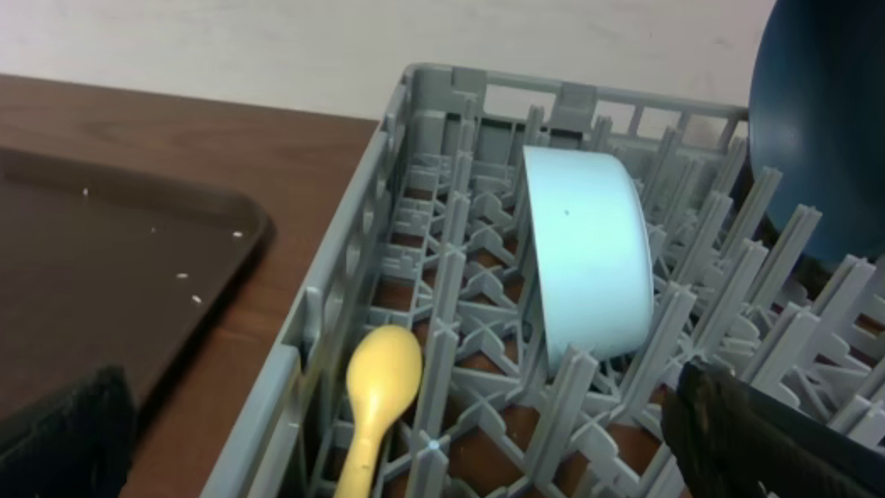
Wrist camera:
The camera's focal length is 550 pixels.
The large dark blue bowl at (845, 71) sideways from the fingers: how far?
right by 11.6 in

Does the end effector need a leftward or rightward shift to align with the brown diamond-textured serving tray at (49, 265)?
left

What's the camera depth reading for the large dark blue bowl?
13.9 in

Tell me how much farther the gripper must advance to line up with the brown diamond-textured serving tray.
9.2 in

